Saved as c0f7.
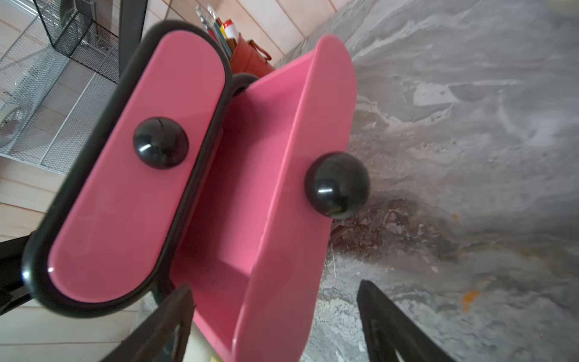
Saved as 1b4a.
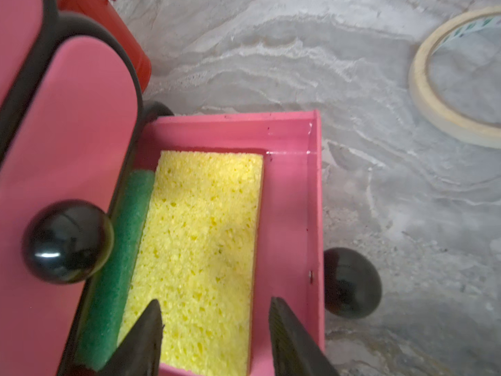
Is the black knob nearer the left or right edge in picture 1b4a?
Left
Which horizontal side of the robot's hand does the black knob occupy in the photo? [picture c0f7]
Left
